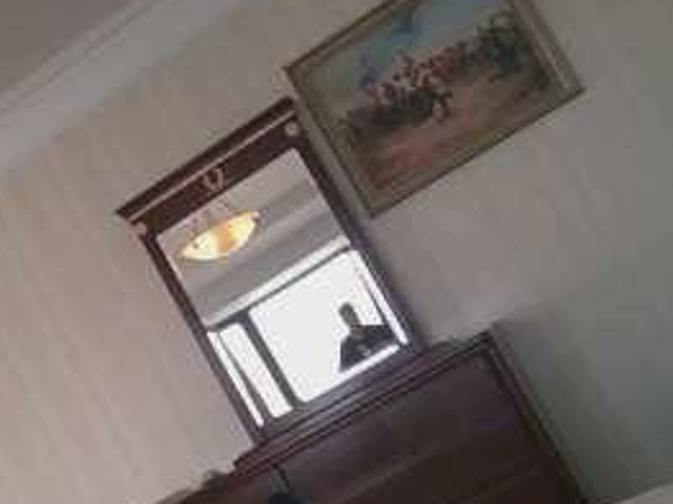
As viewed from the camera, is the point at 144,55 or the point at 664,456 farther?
the point at 144,55

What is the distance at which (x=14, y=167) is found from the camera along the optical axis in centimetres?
373.8

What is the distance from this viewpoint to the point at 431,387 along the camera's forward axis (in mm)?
2949

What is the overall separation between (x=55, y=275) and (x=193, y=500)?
1.100 metres

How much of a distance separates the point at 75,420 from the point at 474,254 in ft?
5.215

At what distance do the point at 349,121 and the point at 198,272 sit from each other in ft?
2.437

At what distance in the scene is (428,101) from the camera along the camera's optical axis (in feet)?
11.271

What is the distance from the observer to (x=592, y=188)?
3.332 metres

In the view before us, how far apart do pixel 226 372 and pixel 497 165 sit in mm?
1157

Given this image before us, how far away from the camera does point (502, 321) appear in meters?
3.378

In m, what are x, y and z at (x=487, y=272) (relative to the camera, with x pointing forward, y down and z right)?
(3.394, 0.074, 0.498)

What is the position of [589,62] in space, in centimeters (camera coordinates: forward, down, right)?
(334.0, -59.8, 80.4)

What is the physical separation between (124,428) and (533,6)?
2038mm

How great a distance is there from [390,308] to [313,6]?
42.07 inches

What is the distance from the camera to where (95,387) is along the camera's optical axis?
12.024 feet

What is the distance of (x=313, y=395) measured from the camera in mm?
3463

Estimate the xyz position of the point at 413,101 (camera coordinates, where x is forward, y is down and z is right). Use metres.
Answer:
(3.445, -0.498, 0.252)

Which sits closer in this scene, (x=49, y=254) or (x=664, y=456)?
(x=664, y=456)

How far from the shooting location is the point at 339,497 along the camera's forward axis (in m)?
3.000

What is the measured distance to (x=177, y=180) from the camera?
11.585 feet
